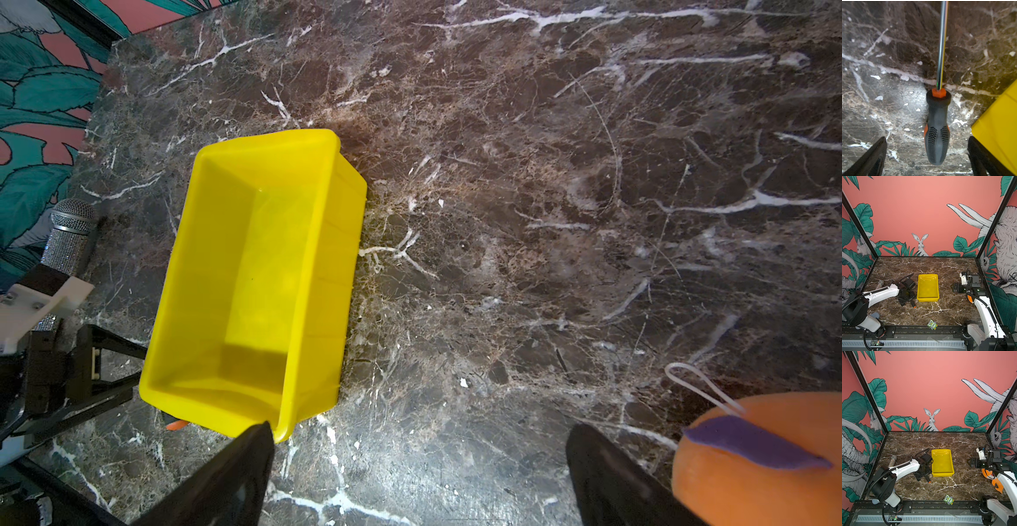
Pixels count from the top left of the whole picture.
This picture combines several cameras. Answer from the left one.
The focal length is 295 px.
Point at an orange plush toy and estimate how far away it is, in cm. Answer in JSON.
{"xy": [752, 478], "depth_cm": 12.2}
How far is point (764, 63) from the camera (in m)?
0.214
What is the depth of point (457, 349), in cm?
25.2
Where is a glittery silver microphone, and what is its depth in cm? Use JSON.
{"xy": [68, 236], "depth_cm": 45.1}
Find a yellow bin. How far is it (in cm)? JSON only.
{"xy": [320, 273], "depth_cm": 23.6}
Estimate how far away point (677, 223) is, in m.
0.214
